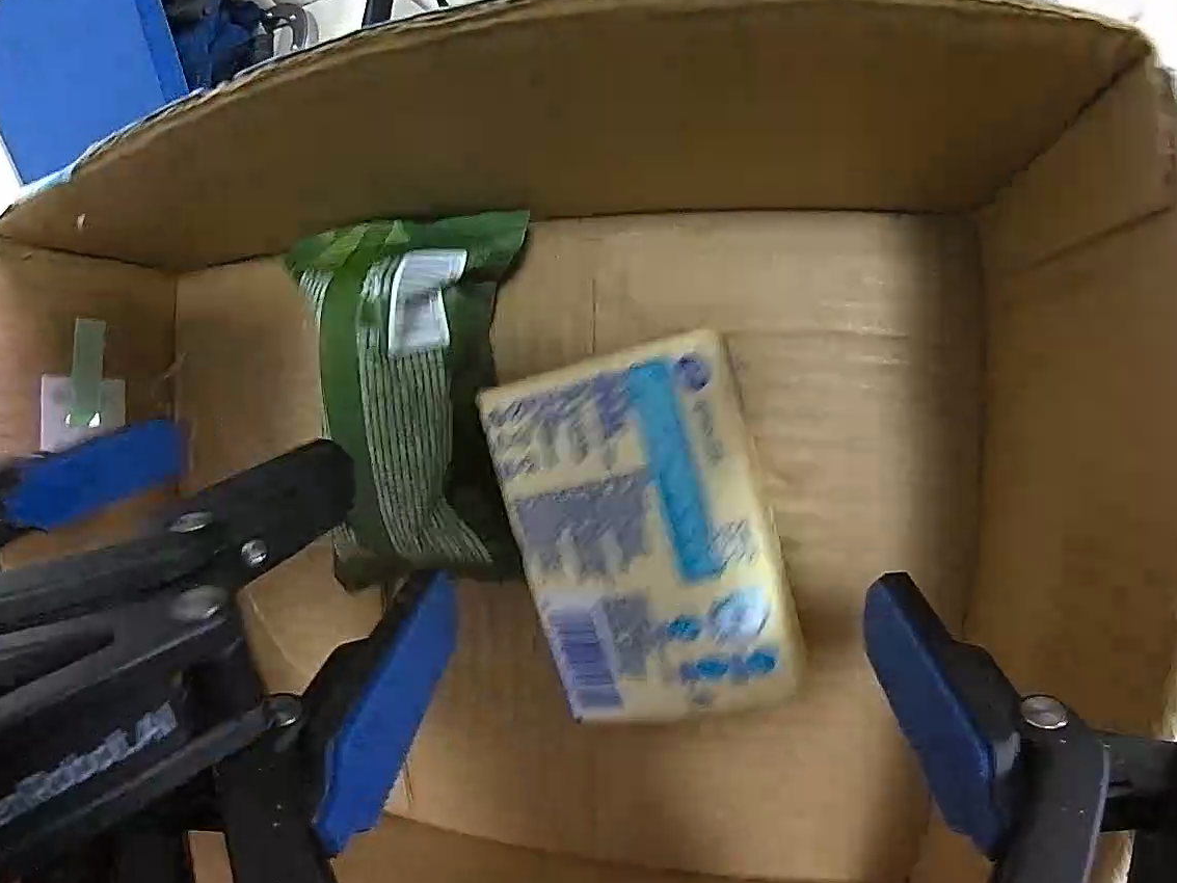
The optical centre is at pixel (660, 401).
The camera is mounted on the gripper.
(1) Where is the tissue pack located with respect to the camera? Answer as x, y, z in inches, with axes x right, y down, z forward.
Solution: (-0.1, 1.0, 5.8)
